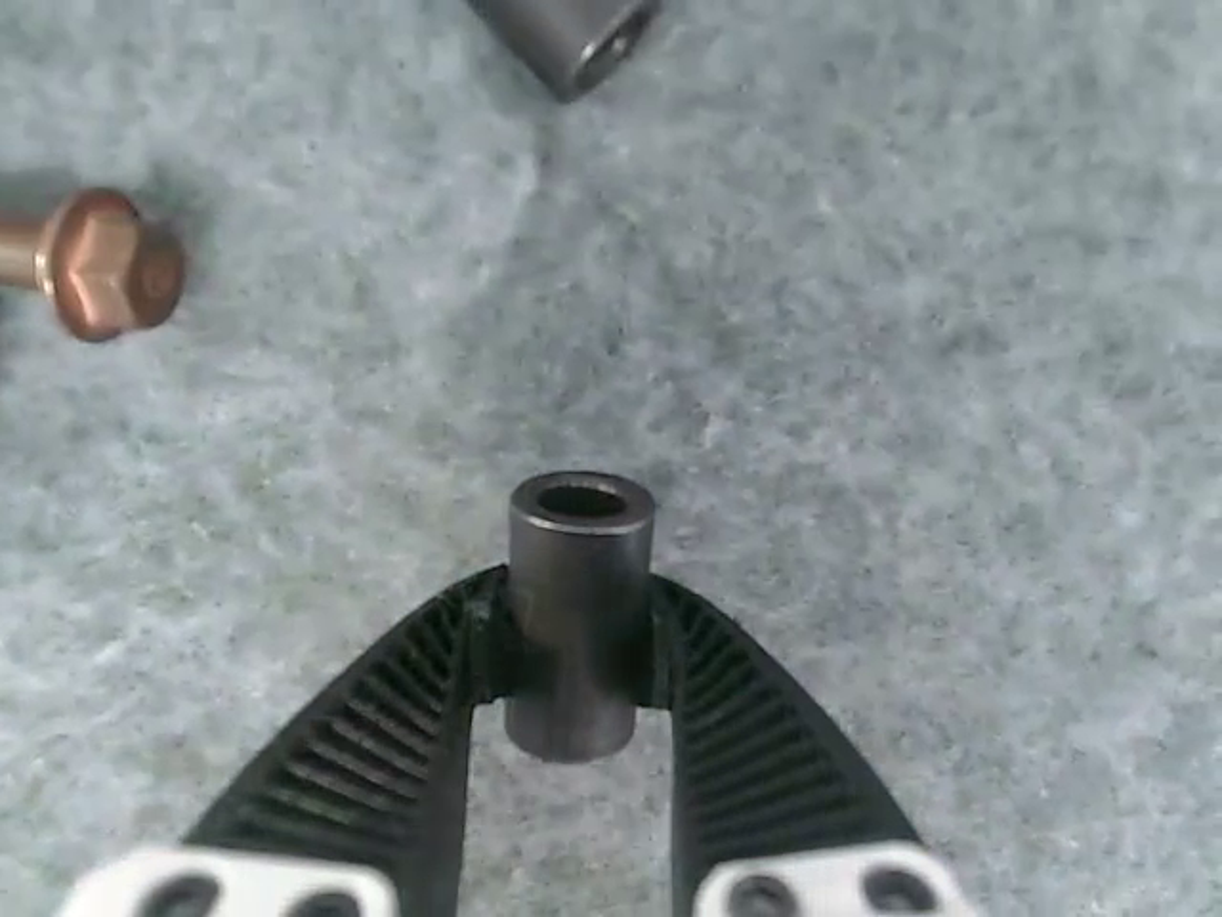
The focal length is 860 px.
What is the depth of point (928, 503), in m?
0.133
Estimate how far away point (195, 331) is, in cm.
12.7
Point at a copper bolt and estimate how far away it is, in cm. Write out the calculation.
Pixel: (111, 268)
Edges: (69, 199), (114, 335)
Span in pixels = √((114 − 69)² + (335 − 199)²) = 143 px
True span ≈ 1.8 cm
Depth = focal length × true span / span in pixels = 860 × 1.8 / 143 = 10.8 cm
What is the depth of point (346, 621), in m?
0.135
